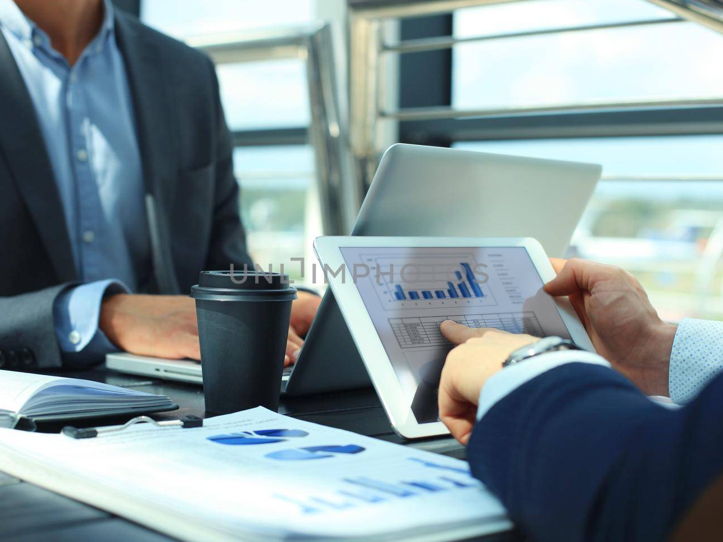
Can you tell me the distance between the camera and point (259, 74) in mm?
3086

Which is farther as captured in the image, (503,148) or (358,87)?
(503,148)

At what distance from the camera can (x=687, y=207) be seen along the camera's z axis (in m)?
3.55

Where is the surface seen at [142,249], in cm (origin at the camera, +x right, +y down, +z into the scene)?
(-41, -4, 146)

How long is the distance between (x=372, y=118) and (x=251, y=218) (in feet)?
5.42

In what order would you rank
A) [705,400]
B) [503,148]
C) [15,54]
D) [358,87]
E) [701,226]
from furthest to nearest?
[701,226], [503,148], [358,87], [15,54], [705,400]

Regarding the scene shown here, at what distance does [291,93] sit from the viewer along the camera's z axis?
9.87ft

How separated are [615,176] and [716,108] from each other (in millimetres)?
524

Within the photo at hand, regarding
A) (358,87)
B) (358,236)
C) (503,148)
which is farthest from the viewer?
(503,148)

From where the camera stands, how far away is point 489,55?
8.10ft

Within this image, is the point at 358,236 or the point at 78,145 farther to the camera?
the point at 78,145

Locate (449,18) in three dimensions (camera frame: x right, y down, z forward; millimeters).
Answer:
(286, -826, 2537)

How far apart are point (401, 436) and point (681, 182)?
1.20m

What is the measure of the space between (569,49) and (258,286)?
2.06 meters

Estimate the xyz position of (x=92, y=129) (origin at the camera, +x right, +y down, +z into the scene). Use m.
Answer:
(-0.49, -0.26, 1.41)

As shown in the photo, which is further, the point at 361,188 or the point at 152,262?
the point at 361,188

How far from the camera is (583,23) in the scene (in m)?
1.69

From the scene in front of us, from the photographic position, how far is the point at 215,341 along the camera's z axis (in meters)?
0.67

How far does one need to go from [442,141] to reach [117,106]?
115 cm

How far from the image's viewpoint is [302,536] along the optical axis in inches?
13.6

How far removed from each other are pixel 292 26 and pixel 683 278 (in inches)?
120

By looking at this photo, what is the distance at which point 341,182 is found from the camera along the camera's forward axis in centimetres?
182

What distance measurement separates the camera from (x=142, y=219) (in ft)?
4.74
